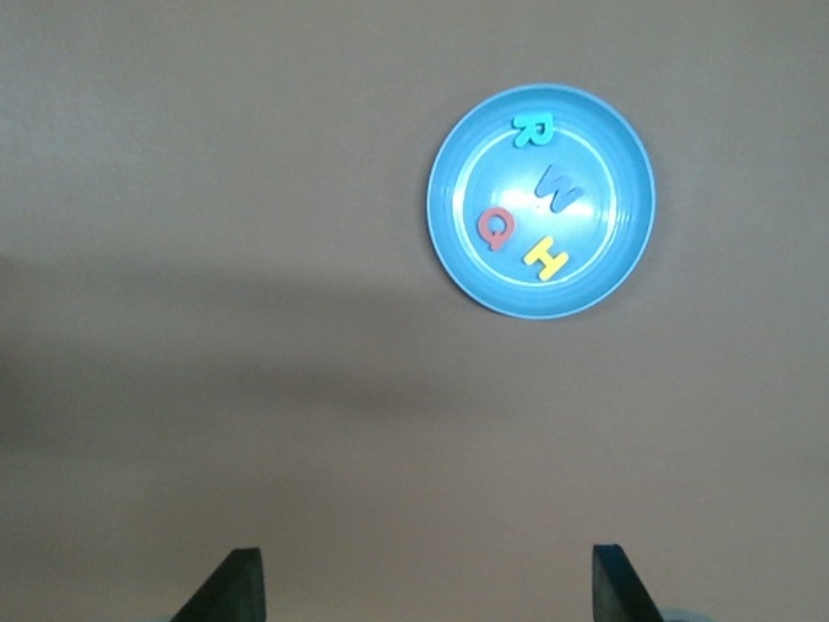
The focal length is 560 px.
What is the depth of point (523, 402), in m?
0.540
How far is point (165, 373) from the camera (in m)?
0.533
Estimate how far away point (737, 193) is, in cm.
50.3
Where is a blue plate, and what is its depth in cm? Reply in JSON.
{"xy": [541, 191], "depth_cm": 49.5}
